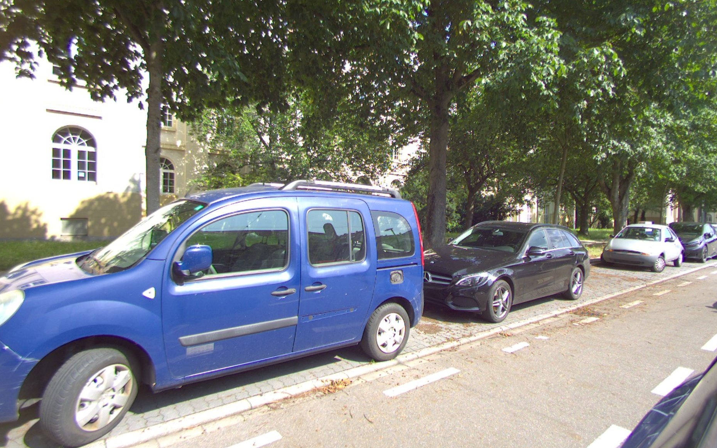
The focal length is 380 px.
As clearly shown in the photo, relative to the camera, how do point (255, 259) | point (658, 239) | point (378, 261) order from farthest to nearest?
1. point (658, 239)
2. point (255, 259)
3. point (378, 261)

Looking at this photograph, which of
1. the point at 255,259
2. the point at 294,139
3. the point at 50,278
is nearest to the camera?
the point at 50,278

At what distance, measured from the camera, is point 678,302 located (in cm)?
736

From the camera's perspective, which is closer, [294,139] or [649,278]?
[649,278]

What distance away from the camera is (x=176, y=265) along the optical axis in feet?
9.24

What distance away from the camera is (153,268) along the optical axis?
2.72m

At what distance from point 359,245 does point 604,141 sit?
34.3 feet

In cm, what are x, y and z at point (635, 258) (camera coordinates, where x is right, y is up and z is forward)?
(851, -103, 1185)

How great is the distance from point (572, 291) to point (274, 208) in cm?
656

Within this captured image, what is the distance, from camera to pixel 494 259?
236 inches

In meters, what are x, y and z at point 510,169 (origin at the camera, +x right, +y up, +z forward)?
(9.07, 3.12, 22.95)

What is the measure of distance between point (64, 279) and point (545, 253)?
254 inches

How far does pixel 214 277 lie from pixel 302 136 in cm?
729

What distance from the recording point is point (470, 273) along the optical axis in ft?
18.9

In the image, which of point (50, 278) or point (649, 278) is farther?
point (649, 278)

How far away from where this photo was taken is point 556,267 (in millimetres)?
6822

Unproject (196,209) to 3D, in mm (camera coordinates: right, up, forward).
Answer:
(-1329, 116, 3123)

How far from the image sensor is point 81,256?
3.45 meters

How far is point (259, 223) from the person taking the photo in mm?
4457

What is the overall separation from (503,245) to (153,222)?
6.54m

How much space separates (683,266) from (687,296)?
676 centimetres

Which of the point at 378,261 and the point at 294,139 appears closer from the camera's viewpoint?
the point at 378,261

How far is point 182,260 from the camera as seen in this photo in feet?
9.30
